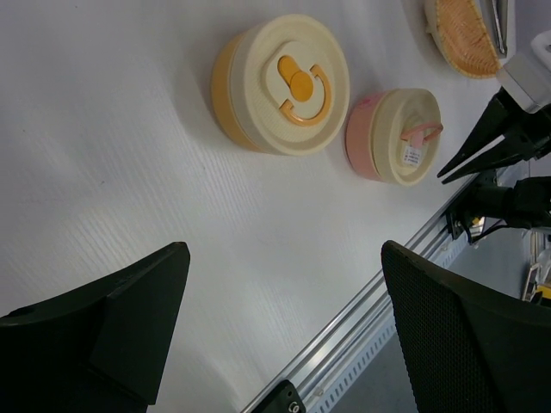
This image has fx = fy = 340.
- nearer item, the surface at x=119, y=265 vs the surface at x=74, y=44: surface at x=74, y=44
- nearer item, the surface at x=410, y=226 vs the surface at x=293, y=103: surface at x=293, y=103
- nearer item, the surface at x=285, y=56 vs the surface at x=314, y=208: surface at x=285, y=56
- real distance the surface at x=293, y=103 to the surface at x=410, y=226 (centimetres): 35.7
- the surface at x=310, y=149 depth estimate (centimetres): 30.2
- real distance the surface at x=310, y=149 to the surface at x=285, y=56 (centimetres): 8.0
